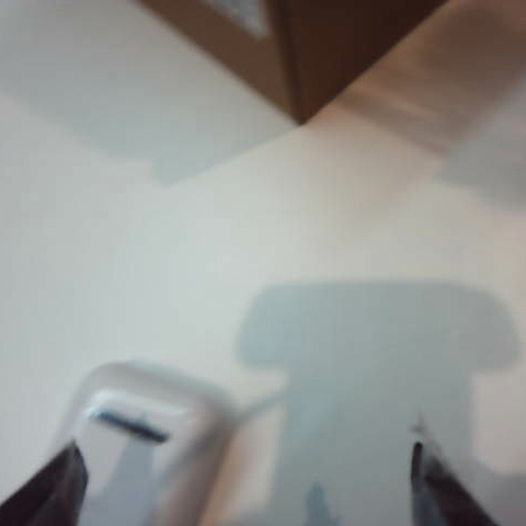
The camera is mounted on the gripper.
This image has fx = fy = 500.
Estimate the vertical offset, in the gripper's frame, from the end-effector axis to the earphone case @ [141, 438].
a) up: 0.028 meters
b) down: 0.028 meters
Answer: b) down: 0.028 meters
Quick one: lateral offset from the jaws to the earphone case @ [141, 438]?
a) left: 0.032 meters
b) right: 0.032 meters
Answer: a) left: 0.032 meters
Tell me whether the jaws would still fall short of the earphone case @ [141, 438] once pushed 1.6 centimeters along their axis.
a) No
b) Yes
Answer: b) Yes
